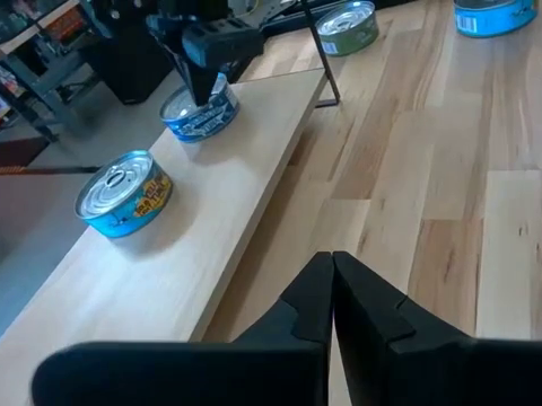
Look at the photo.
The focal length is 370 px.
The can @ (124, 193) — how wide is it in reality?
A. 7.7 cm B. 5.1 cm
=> A
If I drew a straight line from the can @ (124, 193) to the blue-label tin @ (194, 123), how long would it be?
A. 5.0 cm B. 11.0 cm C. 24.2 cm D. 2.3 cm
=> B
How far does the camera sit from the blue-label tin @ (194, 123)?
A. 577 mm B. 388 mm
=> B
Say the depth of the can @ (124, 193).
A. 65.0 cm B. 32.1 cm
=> B
